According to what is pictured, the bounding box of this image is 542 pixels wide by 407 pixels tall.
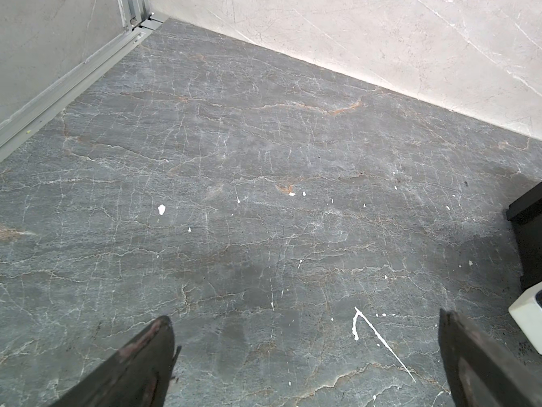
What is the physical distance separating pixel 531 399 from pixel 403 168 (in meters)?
0.33

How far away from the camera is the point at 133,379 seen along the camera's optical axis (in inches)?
3.43

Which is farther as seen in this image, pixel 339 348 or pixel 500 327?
pixel 500 327

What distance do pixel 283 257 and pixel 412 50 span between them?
40.7cm

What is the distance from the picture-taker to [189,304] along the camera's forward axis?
0.24m

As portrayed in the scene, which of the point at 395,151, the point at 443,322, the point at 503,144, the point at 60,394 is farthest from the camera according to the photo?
the point at 503,144

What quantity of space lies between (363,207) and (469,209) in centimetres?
15.3

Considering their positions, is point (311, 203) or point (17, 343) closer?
point (17, 343)

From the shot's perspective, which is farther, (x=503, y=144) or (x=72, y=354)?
(x=503, y=144)

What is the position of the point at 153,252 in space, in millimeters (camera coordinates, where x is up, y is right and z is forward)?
(-38, -99, 257)

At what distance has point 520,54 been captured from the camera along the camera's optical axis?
380 millimetres

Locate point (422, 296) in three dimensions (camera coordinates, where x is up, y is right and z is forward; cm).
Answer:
(-8.6, 15.2, 25.9)

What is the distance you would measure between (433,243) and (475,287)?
0.186 ft

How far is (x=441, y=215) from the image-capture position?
31.6 cm

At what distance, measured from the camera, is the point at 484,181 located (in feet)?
1.17

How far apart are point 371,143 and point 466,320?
32.1 centimetres

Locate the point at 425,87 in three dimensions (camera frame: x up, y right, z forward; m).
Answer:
(0.204, 0.291, 0.460)

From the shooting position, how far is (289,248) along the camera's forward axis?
0.891ft

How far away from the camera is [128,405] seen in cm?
9.0

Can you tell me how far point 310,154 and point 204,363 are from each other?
230mm

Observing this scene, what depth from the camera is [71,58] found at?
1.412 feet

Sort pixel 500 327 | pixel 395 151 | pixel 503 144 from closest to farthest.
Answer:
1. pixel 500 327
2. pixel 395 151
3. pixel 503 144

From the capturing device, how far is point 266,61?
0.44 meters
